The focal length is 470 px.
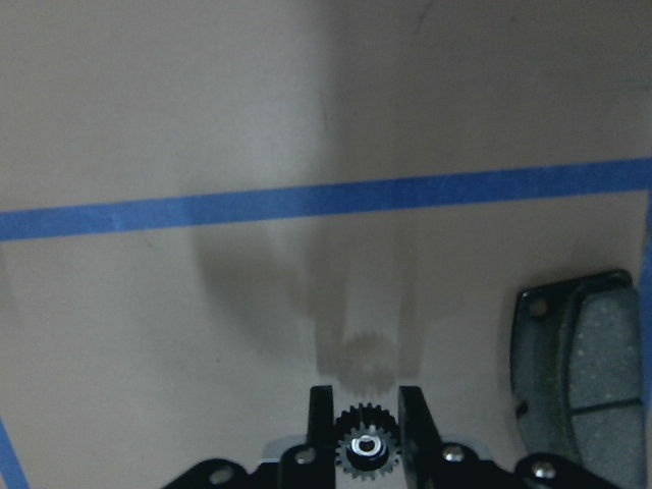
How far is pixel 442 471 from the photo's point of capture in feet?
0.35

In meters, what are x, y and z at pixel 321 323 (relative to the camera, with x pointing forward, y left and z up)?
(0.163, 0.003, -0.027)

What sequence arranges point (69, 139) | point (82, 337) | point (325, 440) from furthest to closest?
point (82, 337) > point (69, 139) > point (325, 440)

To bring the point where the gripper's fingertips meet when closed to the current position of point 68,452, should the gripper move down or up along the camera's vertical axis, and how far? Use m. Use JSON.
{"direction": "down", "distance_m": 0.025}

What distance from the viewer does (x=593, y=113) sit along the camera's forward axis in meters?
0.14

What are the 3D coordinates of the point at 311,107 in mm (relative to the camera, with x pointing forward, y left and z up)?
(139, 5, 41)

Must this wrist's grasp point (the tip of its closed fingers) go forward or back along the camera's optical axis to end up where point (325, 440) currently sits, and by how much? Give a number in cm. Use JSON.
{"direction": "back", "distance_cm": 3.8}

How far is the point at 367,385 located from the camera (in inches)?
6.76

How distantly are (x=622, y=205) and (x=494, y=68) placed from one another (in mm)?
59

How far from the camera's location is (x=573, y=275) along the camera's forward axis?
0.15 m

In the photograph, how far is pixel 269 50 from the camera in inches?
5.27

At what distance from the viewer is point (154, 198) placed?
0.492 feet

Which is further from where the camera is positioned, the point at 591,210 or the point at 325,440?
the point at 591,210

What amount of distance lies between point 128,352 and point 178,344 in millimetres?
19

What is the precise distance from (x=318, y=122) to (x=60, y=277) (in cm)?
10.3

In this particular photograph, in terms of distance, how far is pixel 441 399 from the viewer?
0.566 ft

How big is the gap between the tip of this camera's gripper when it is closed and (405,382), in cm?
2.0

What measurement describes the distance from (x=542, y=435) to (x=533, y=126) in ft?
0.36

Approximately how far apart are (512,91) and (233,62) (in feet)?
0.26

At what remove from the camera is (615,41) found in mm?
130

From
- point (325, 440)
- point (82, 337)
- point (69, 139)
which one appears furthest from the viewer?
point (82, 337)

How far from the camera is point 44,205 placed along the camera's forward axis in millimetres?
152

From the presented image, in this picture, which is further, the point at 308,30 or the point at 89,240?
the point at 89,240

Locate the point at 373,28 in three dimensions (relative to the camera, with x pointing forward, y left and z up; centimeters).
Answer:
(13.1, -1.2, 6.1)

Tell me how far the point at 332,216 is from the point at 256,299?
3.9 cm

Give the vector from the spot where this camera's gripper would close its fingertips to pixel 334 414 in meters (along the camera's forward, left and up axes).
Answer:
(0.014, 0.010, -0.004)

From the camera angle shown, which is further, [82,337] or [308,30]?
[82,337]
